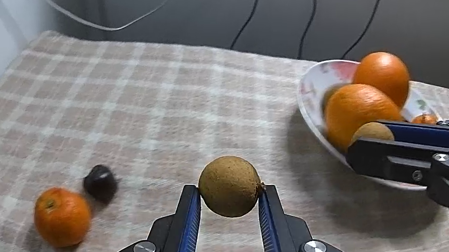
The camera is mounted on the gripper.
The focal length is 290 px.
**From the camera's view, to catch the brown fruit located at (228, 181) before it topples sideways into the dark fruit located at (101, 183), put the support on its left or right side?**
left

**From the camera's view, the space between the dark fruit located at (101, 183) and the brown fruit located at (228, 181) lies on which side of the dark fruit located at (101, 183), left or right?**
right

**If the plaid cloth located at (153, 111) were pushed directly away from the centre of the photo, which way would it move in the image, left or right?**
left

